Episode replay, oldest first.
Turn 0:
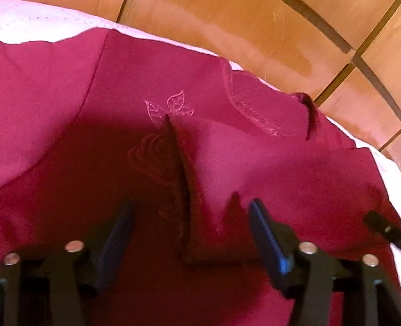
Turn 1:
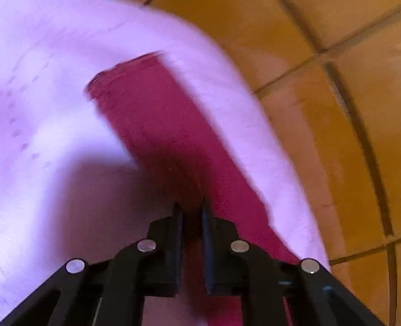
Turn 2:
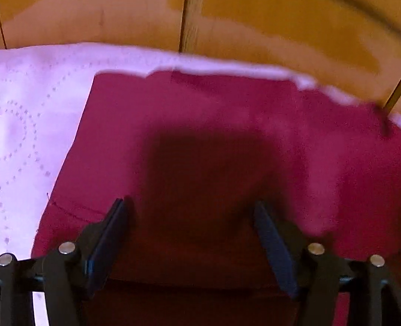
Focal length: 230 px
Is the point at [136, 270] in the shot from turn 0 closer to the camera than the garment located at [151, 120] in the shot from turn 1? yes
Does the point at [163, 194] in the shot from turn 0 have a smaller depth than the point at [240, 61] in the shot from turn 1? yes
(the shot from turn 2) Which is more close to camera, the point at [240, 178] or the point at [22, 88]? the point at [240, 178]
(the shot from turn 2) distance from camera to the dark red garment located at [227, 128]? about 16.0 cm
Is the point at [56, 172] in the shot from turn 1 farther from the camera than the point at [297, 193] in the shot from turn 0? no
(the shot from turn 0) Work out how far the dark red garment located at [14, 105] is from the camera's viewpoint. about 9.8 cm
